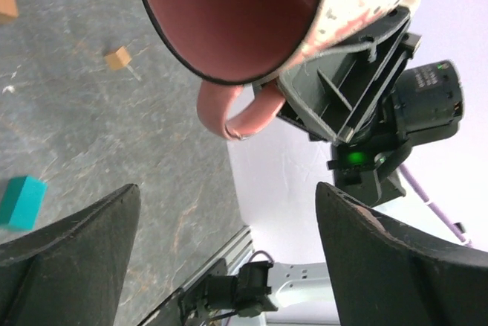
**Is the gripper on the left-hand side of the salmon mug at x=245, y=21?**
yes

**Where the teal block at x=20, y=205 is the reference, is the salmon mug at x=245, y=21 right or left of it in the photo?**
right

**Toward the salmon mug at x=245, y=21, does the teal block at x=20, y=205 need to move up or down in the image?**
up

**With the teal block at x=20, y=205 as the destination, does the salmon mug at x=245, y=21 travel closer to the camera or farther from the camera?**
farther

